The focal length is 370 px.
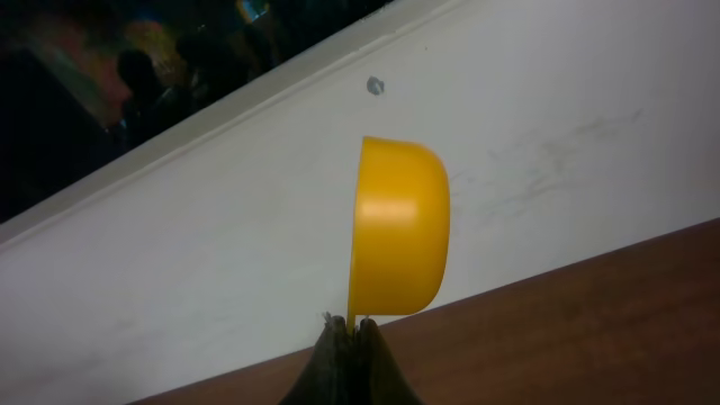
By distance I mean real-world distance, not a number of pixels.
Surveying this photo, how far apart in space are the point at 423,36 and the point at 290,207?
25.2 centimetres

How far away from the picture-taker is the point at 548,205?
0.453 metres

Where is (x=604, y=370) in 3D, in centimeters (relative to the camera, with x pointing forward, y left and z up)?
(37.8, -25.9, -17.7)

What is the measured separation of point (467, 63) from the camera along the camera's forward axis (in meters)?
0.374

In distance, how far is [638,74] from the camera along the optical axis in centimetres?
37.3

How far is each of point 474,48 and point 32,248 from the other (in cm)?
64.3

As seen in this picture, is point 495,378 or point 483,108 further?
point 495,378

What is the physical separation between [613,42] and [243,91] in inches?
15.99

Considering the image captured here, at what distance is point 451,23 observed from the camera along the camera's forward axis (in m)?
0.355

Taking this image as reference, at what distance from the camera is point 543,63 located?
0.371 metres

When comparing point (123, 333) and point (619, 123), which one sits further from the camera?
point (123, 333)

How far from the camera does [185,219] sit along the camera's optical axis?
484 mm

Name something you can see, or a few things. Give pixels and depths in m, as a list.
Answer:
- scoop (401, 243): 0.092 m

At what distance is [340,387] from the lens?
6.6 cm

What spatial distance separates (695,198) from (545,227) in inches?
6.97

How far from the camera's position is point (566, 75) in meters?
0.376

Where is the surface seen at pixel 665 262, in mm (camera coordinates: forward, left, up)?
(440, -376, -74)

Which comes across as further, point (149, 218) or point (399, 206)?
point (149, 218)
